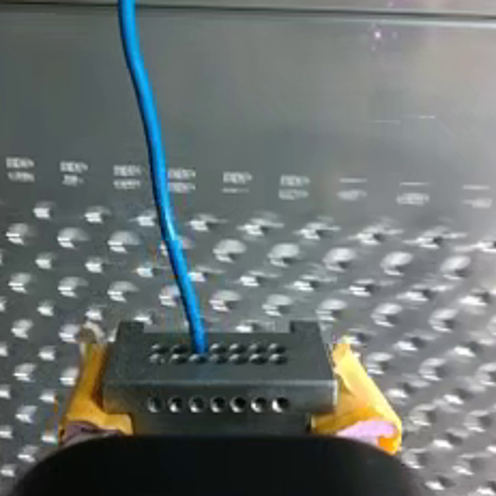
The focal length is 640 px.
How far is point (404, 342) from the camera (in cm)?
24.0
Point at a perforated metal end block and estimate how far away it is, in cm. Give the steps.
Pixel: (245, 389)
Edge pixels: (104, 377), (333, 377)
Apparent size = 333 − 104 = 229 px
Real size ≈ 4.1 cm
Depth = focal length × real size / apparent size = 640 × 4.1 / 229 = 11.5 cm
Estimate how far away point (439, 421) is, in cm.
24.8
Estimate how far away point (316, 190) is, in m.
0.22
